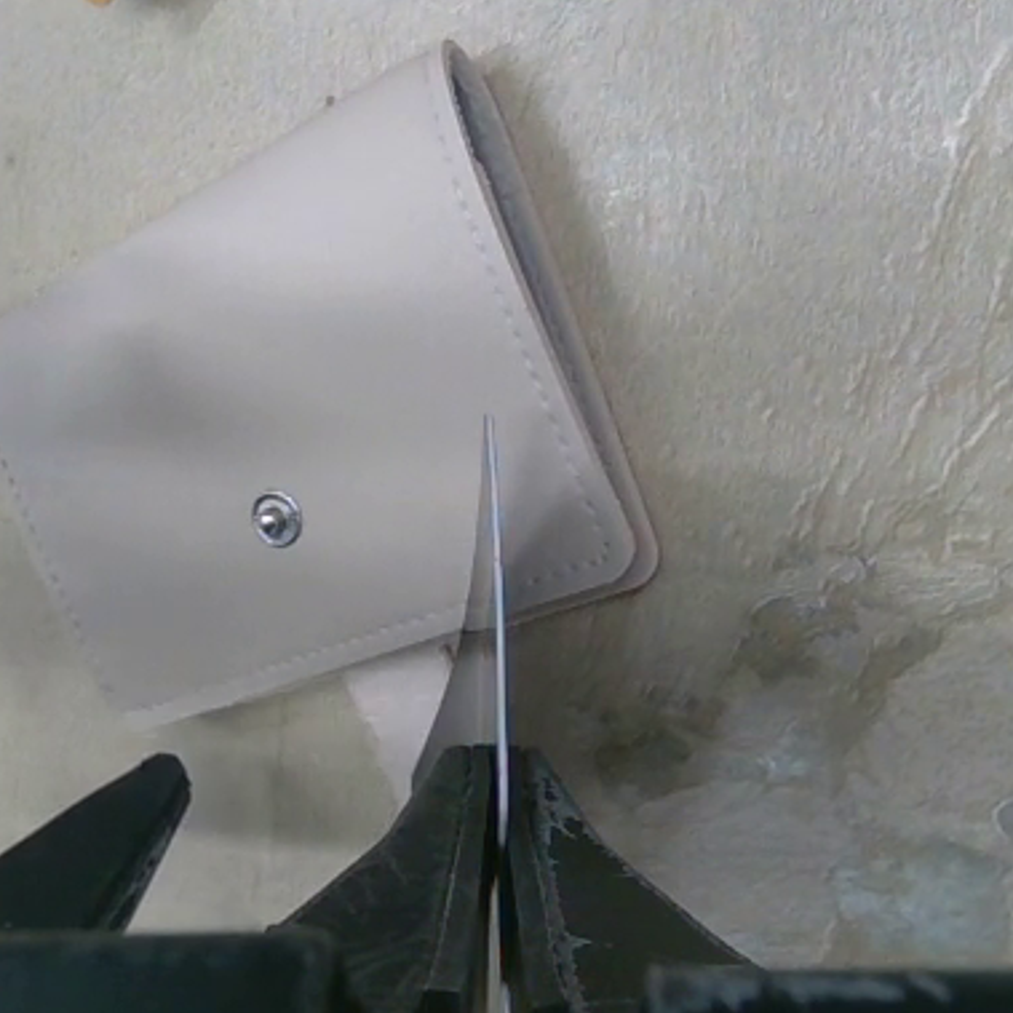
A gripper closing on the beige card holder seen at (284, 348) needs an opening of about 7.4 centimeters.
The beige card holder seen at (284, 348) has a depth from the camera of 16.9 centimeters.
